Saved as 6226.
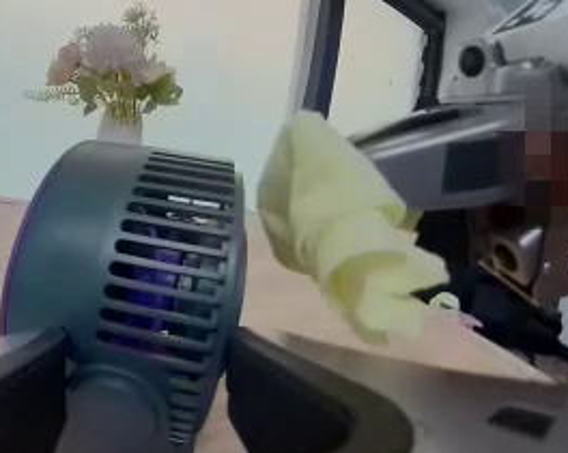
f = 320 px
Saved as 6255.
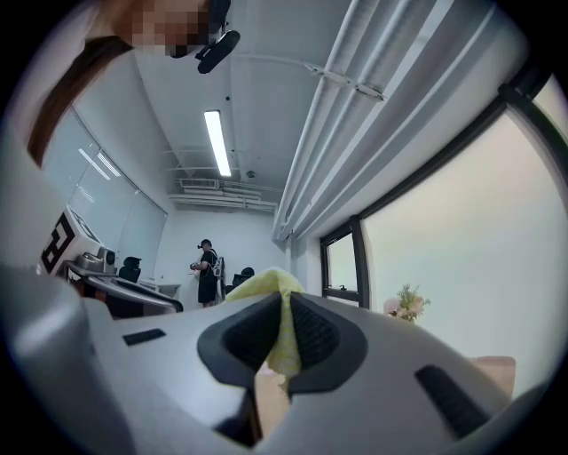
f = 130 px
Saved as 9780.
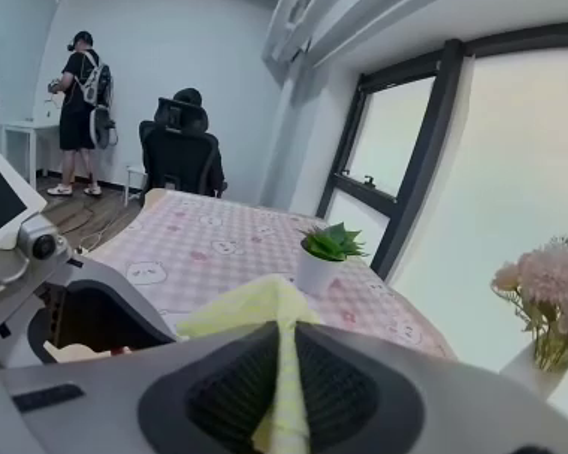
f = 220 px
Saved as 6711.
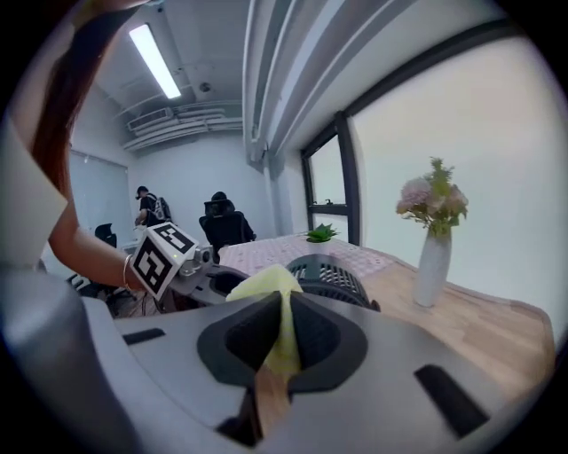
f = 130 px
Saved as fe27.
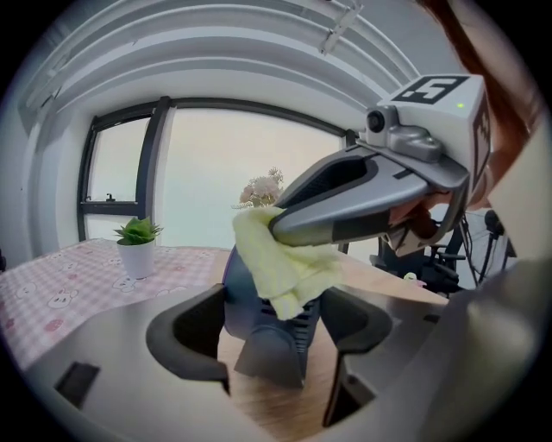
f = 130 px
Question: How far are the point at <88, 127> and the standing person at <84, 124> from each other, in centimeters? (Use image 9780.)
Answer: Approx. 7.2 centimeters

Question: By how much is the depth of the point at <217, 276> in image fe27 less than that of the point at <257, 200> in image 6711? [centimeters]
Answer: 239.0 centimeters

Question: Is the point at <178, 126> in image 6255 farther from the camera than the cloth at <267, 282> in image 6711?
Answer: Yes

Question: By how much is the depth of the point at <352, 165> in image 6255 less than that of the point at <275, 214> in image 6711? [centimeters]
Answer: 150.4 centimeters

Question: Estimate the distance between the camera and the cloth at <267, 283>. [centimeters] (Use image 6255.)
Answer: Approx. 11.9 centimeters

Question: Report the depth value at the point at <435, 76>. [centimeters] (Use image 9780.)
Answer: Approx. 89.4 centimeters

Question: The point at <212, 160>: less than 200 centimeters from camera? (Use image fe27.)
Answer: Yes

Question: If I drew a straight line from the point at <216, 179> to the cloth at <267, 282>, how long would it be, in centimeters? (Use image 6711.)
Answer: Approx. 293.3 centimeters

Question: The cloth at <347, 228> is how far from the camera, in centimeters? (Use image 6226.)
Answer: Approx. 11.0 centimeters

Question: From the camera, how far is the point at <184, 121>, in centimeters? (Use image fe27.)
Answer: Approx. 75.9 centimeters

